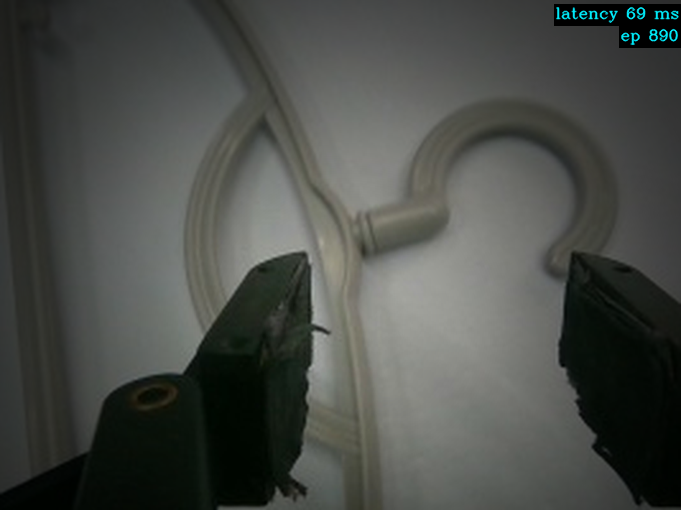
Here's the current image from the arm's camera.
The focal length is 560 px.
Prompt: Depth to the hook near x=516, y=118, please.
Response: 7.0 inches

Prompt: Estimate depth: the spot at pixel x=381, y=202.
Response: 7.1 inches

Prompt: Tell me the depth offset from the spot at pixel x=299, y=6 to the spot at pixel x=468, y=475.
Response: -2.3 inches

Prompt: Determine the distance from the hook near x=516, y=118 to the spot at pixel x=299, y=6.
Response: 3.6 inches

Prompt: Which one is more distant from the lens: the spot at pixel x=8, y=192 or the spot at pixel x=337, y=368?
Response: The spot at pixel x=8, y=192

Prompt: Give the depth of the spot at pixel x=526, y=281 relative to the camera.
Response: 6.5 inches

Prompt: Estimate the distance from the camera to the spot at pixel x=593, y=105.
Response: 7.0 inches

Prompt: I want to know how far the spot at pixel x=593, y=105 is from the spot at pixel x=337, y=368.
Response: 4.7 inches

